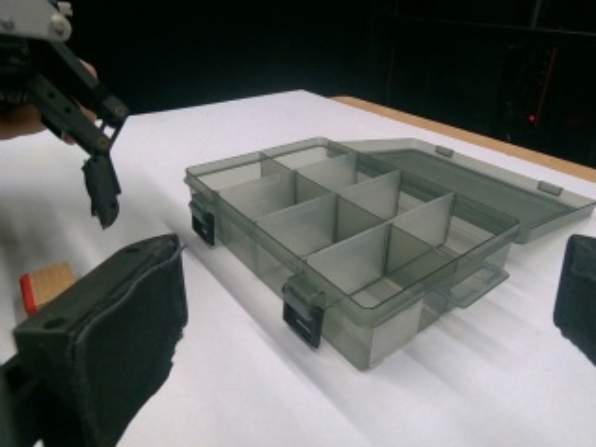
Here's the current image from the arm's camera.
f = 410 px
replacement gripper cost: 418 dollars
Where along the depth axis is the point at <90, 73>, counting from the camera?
The depth is 23.9 centimetres.
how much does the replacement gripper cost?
418 dollars
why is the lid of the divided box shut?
it isn't shut, the lid is open and lying back on the table.
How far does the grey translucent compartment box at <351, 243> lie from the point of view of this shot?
Estimated at 21.7 centimetres.
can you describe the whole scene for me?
a translucent grey organizer box with its lid open sits on a white tabletop, and its compartments look empty. dark gripper fingers show at the lower left and right edges, with another mechanical arm at the upper left and a small wooden-looking piece with a red side on the left. the background is mostly dark.
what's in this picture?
an open, see-through grey box with dividers sits on a white table, with robot gripper parts around it.
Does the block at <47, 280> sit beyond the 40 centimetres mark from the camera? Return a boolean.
False
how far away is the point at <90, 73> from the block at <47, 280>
Roughly 11.8 centimetres.
